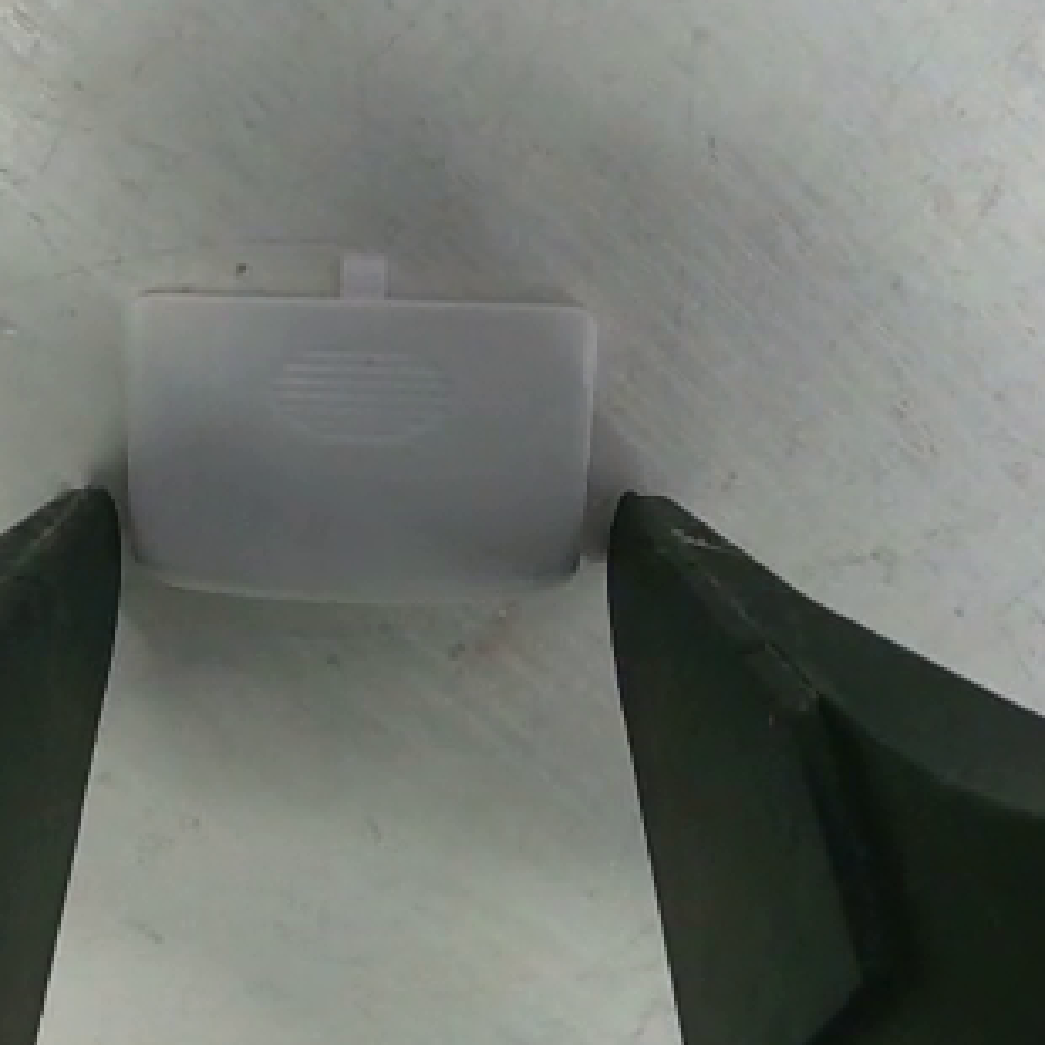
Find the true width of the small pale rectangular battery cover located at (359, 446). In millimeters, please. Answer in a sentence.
Width-wise, the small pale rectangular battery cover located at (359, 446) comes in at 50 mm.

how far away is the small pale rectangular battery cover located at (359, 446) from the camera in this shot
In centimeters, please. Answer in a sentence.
In this image, the depth of the small pale rectangular battery cover located at (359, 446) is roughly 14.7 cm.

